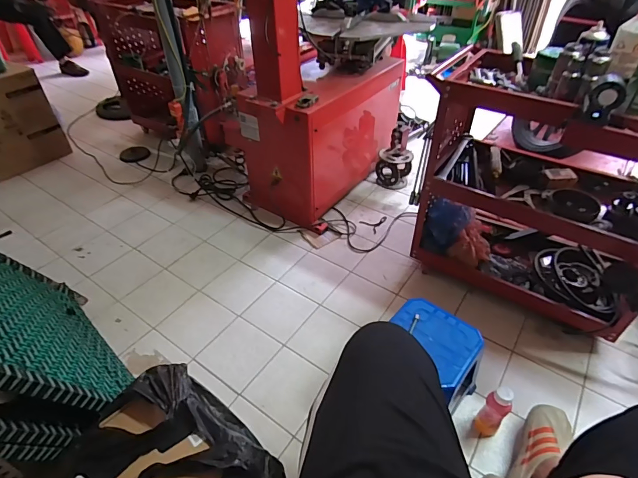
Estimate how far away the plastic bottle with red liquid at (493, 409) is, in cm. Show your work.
Endpoints: (508, 388), (479, 437)
True size ≈ 14.3 cm
Size in the image = √((508 - 479)² + (437 - 388)²) = 57 px
Focal length ≈ 380 px
Depth = focal length × true size / size in the image = 380 × 14.3 / 57 = 95.3 cm
